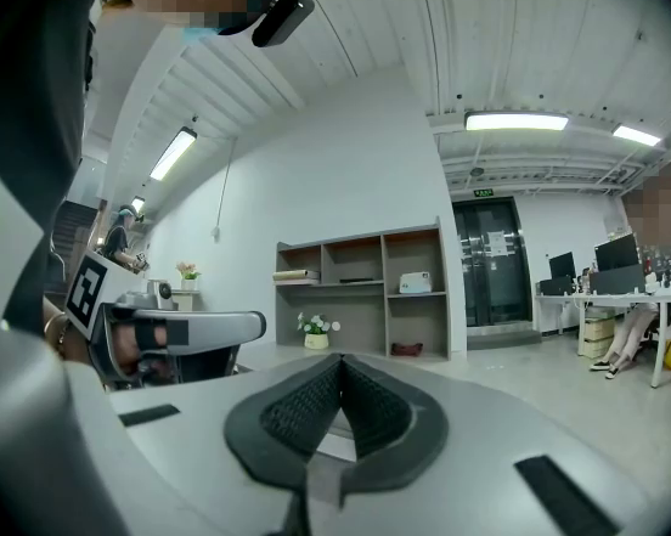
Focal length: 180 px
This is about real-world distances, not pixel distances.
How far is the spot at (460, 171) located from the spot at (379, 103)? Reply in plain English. My estimate is 2.0 m.
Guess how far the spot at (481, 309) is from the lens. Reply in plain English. Close to 2.7 m.
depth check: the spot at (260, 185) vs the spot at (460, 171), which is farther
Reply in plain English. The spot at (460, 171), I'd say.
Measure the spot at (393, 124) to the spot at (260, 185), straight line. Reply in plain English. The distance is about 1.1 m.
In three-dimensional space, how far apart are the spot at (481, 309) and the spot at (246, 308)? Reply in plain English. I get 3.6 m.
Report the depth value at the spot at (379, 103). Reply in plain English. About 1.0 m from the camera.
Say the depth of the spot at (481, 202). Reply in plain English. 2.8 m.
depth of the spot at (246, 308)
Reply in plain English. About 1.3 m from the camera.
